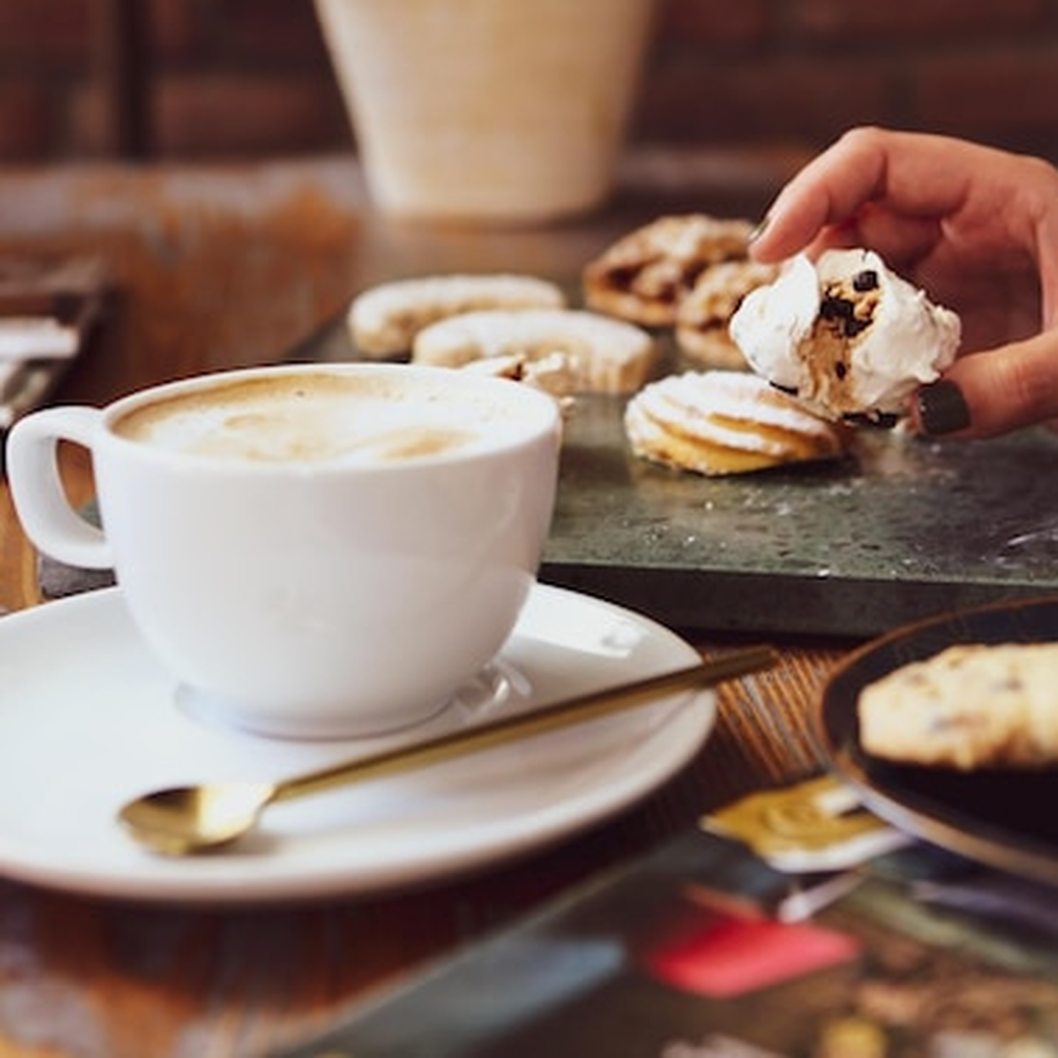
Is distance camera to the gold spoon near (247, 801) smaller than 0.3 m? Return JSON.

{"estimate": false}

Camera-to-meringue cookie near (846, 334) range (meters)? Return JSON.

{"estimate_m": 0.896}

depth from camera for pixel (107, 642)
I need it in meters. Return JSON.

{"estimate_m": 0.798}

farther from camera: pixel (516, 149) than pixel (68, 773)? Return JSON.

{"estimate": true}

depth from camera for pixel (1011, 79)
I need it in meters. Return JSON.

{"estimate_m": 1.967}

